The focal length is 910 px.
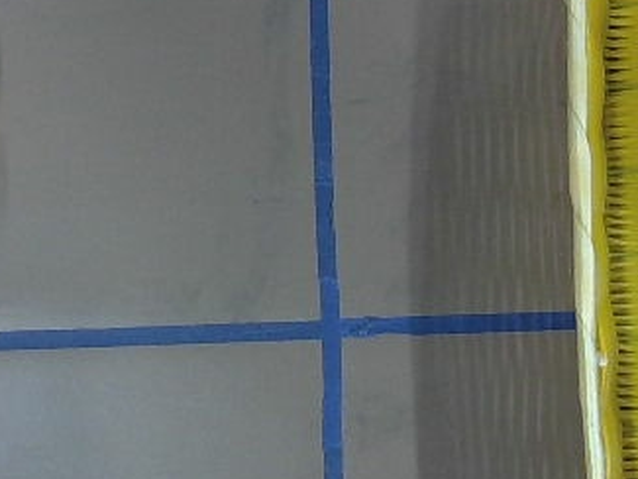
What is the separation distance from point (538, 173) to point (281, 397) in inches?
7.09

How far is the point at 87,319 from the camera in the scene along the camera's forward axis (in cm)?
47.1

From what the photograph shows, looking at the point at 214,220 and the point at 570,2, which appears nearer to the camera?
the point at 570,2

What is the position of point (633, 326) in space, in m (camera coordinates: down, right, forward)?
(0.045, 0.163, 0.477)

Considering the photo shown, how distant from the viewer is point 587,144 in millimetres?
418

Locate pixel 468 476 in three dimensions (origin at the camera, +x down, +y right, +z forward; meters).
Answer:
(0.124, 0.078, 0.479)

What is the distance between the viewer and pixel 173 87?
0.48m

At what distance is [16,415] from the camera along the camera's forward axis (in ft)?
1.53

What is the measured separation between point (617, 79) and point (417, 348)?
176 mm

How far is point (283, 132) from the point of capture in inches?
18.92

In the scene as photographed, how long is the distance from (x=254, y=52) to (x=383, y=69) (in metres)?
0.07

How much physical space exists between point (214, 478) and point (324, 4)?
10.03 inches

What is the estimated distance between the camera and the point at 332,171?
1.579ft

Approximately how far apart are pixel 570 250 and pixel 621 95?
0.09 meters

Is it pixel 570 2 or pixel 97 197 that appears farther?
pixel 97 197

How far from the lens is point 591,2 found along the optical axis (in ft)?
1.45

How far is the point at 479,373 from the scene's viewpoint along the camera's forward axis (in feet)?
1.58

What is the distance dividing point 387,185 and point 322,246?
47 mm

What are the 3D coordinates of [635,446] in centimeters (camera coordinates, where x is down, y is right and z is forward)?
(10.7, 16.3, 47.3)

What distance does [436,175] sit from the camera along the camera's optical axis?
0.48 meters
